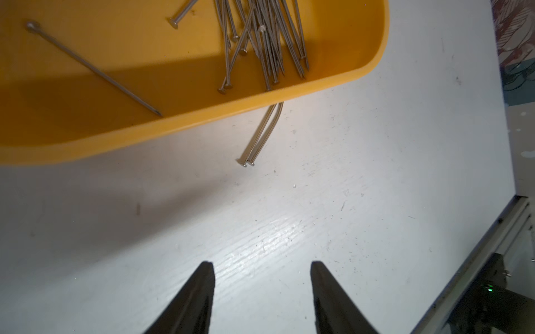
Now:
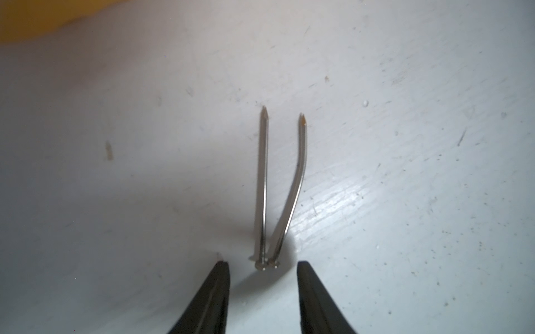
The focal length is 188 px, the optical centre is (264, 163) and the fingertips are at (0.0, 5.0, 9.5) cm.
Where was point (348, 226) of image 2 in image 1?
[282, 259]
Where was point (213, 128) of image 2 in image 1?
[208, 196]
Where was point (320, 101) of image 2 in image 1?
[270, 183]
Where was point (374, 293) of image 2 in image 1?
[296, 304]
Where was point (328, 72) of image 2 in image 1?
[275, 168]
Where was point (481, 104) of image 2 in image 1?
[351, 188]
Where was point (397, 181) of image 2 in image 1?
[310, 230]
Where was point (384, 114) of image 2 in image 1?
[304, 192]
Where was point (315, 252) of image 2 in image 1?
[262, 277]
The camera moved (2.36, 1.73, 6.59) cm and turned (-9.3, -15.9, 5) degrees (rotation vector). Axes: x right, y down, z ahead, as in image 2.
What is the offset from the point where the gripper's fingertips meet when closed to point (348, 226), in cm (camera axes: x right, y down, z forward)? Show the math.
Same point in image 1: (282, 259)
Lens distortion: small
With the camera's turn undone = (282, 259) rotated by (9.3, 15.9, -5) degrees = (342, 224)
Shift in x = 342 - 348 = -6 px, too small to triangulate
Estimated depth: about 10.7 cm
Right of the camera: about 4.8 cm
Down from the camera: about 3.4 cm
Offset = (right, down, depth) - fingertips = (4.8, 3.4, 10.7) - (0.0, 5.0, 9.5) = (4.8, -1.6, 1.2) cm
Between the fingers? no
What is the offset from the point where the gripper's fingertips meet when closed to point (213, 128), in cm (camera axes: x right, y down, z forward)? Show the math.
Same point in image 1: (208, 196)
Lens distortion: small
With the camera's turn undone = (208, 196) rotated by (9.3, 15.9, -5) degrees = (264, 167)
Shift in x = 264 - 213 = 51 px
Pixels from centre = 264 - 264 = 0 px
Depth = (focal length * move right - pixels from centre * move ahead) / shift = (188 * 2.36 - 0 * 6.59) / 51 = (443.68 - 0) / 51 = 443.68 / 51 = 8.7 cm
Right of the camera = (x - centre x) * depth / focal length = (213 - 264) * 8.7 / 188 = -2.4 cm
Down from the camera = (y - centre y) * depth / focal length = (128 - 163) * 8.7 / 188 = -1.6 cm
Offset = (right, down, depth) - fingertips = (-2.4, -1.6, 8.7) - (0.0, 5.0, 9.5) = (-2.4, -6.6, -0.8) cm
Between the fingers? no
